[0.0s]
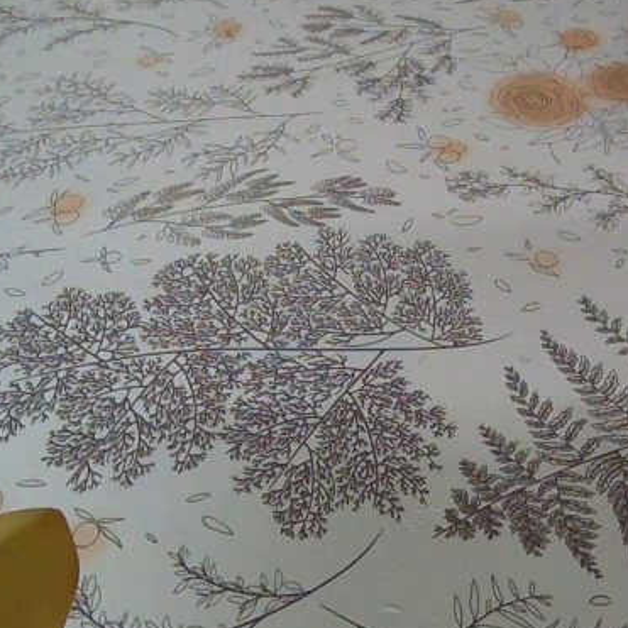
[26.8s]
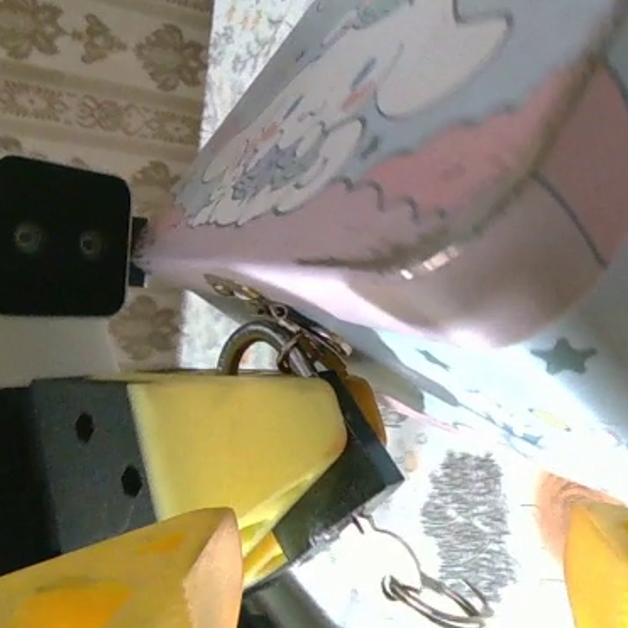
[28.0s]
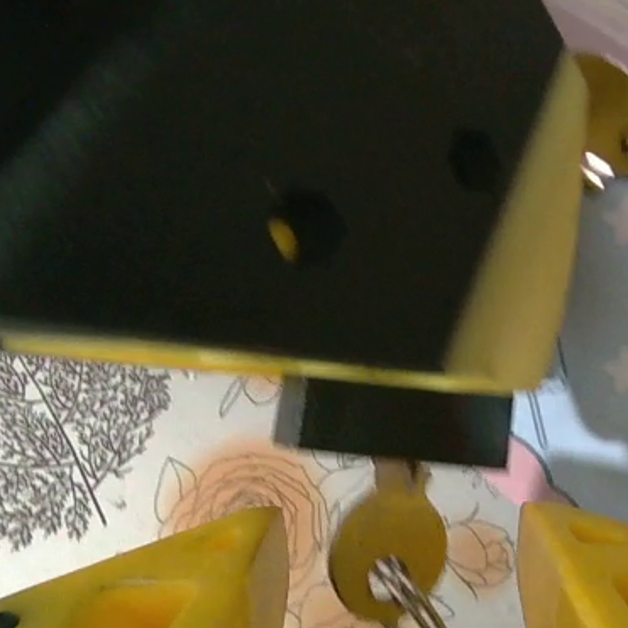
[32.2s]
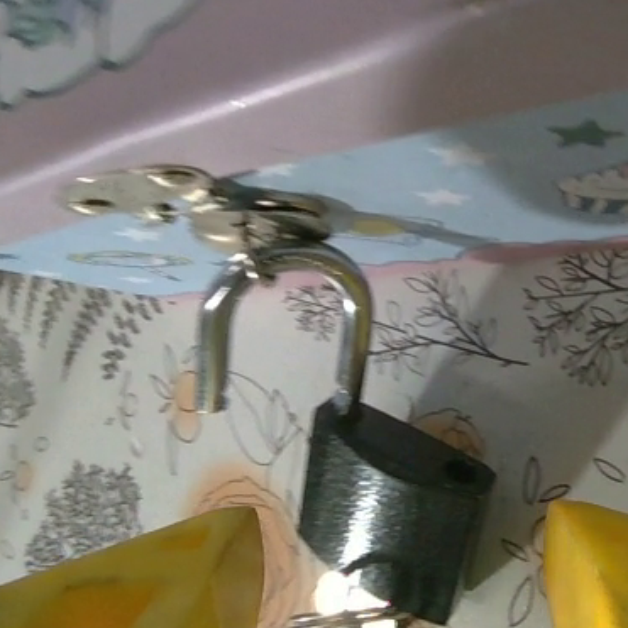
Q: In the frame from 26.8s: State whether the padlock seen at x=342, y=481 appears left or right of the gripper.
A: Left, as far as I can tell.
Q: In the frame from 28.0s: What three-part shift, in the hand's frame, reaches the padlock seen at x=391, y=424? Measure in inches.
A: Looks like 0.1 inches to the left, 0.9 inches up and 0.2 inches back.
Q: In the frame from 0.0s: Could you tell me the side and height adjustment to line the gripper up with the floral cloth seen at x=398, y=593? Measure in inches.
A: Translate 0.0 inches to the left and 2.4 inches down.
